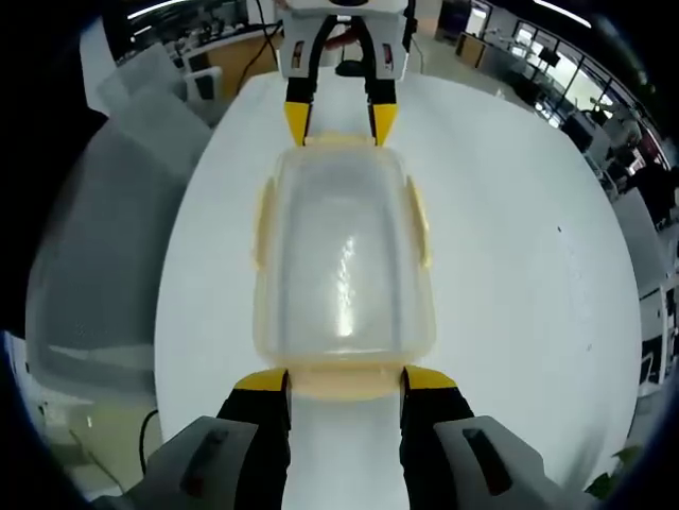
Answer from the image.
Operator: I need to know if the surface at (x=282, y=92) is closer than 27 inches to the camera. Answer yes or no.
Robot: Yes.
Operator: Camera distance of the surface at (x=196, y=285)? (Unit: inches) Tell me briefly.
Robot: I'd estimate 8.2 inches.
Operator: Between the surface at (x=173, y=387) and the surface at (x=410, y=86), which is at greater depth? Tell me briefly.
Robot: The surface at (x=410, y=86), by depth.
Operator: What is the distance between the surface at (x=410, y=86) and the surface at (x=282, y=92), measured point to point? (Unit: inches) Tell me briefly.
Robot: They're about 11.1 inches apart.
Operator: Work out how far the surface at (x=211, y=169) is from the camera's viewpoint. (Unit: inches) Tell me briefly.
Robot: It's roughly 10.6 inches from the lens.
Operator: i need the depth for the surface at (x=229, y=226)
(Unit: inches) Tell me briefly.
Robot: Somewhere near 9.2 inches.
